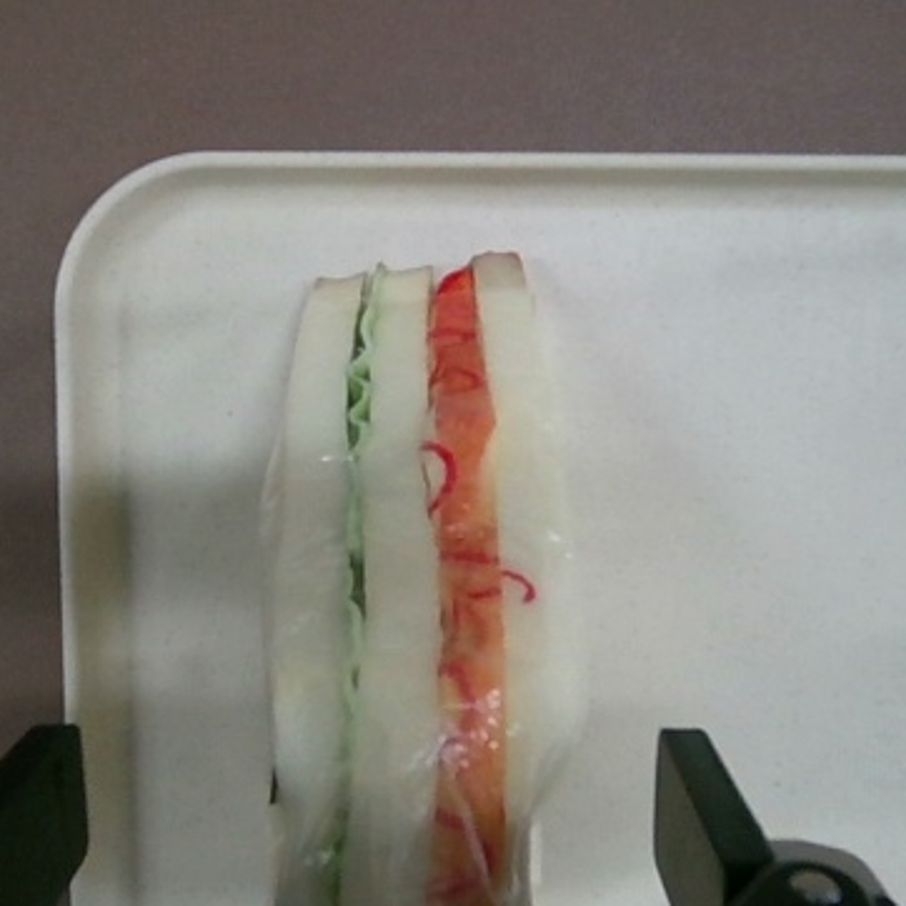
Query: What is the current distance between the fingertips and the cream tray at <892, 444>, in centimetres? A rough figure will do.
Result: ~14 cm
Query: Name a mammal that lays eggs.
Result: The platypus is a mammal that lays eggs.
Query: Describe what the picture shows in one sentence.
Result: A sandwich with green and orange-red fillings, in clear plastic wrap, lies on an off-white tray between two dark gripper jaws.
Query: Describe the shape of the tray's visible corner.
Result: Rounded
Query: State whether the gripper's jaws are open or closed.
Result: Open
